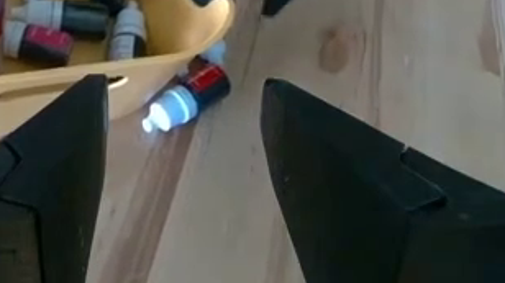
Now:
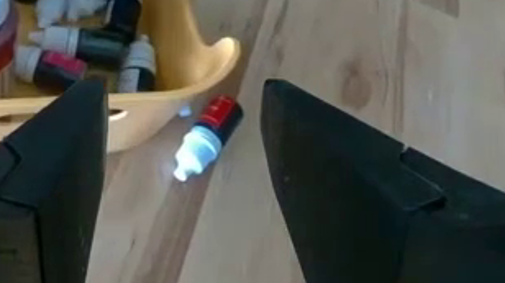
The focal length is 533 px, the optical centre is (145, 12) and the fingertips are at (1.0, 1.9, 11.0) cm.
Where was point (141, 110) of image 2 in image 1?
[138, 76]
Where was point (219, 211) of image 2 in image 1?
[200, 174]
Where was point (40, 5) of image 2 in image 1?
out of view
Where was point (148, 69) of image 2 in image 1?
[139, 35]
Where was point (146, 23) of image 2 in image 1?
out of view
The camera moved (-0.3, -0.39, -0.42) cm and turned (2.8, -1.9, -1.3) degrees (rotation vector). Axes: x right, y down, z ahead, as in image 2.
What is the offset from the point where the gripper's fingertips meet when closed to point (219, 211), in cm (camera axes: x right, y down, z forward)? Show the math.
In image 1: (200, 174)
Lens distortion: small
Corrected for the turn = (200, 174) rotated by (-2.8, 1.9, 1.3) degrees = (215, 205)
Parallax in y = 205 − 211 = -6 px, too small to triangulate
Depth ≈ 25.1 cm
Right of the camera = (x − centre x) × depth / focal length = (219 − 145) × 25.1 / 533 = 3.5 cm
Down from the camera = (y − centre y) × depth / focal length = (211 − 12) × 25.1 / 533 = 9.4 cm
Offset = (right, down, depth) − fingertips = (3.5, 9.4, 25.1) − (1.0, 1.9, 11.0) = (2.5, 7.5, 14.1) cm
Is that point where the fingertips would close? no
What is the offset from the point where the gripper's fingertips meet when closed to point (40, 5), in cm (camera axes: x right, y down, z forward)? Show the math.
In image 1: out of view, so can't triangulate
Depth ≈ 28.1 cm
Right of the camera = (x − centre x) × depth / focal length = (40 − 145) × 28.1 / 533 = -5.5 cm
Down from the camera = (y − centre y) × depth / focal length = (5 − 12) × 28.1 / 533 = -0.4 cm
Offset = (right, down, depth) − fingertips = (-5.5, -0.4, 28.1) − (1.0, 1.9, 11.0) = (-6.5, -2.3, 17.1) cm
Is that point where the fingertips would close? no
